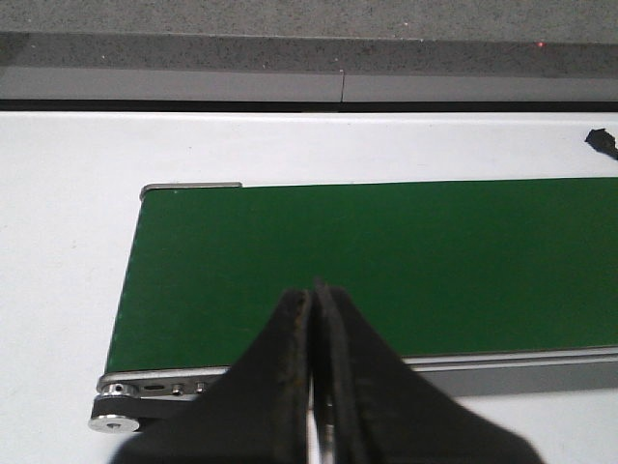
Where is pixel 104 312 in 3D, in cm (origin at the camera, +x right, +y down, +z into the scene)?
(-16.4, 8.2, 38.2)

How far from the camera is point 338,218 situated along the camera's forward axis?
366 millimetres

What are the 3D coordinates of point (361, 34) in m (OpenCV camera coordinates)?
(0.054, -0.184, 0.498)

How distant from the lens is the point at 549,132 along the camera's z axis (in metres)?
0.555

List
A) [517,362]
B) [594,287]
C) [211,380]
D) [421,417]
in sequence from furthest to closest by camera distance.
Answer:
[594,287] > [517,362] > [211,380] > [421,417]

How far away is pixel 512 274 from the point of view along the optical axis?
1.108ft

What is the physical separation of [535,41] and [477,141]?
0.384ft

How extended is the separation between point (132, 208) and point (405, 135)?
0.304 metres

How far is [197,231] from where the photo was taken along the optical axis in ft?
1.157

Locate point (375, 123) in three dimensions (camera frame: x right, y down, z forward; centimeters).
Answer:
(7.7, -10.2, 55.6)

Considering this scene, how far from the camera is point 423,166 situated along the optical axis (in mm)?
510

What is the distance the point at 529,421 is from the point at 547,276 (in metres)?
0.103

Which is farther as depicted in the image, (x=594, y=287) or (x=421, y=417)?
(x=594, y=287)

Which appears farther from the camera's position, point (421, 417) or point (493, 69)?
point (493, 69)

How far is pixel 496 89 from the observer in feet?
1.833

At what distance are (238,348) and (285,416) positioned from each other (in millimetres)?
240

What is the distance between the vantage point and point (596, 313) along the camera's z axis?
318 mm

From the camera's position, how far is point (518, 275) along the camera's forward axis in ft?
1.106

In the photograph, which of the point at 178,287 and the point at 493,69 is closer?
the point at 178,287

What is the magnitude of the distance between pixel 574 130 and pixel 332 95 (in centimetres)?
28.5

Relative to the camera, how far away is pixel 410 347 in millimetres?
298

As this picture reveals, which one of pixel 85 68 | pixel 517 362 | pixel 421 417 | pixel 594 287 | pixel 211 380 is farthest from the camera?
pixel 85 68

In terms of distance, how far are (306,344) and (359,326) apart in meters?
0.011
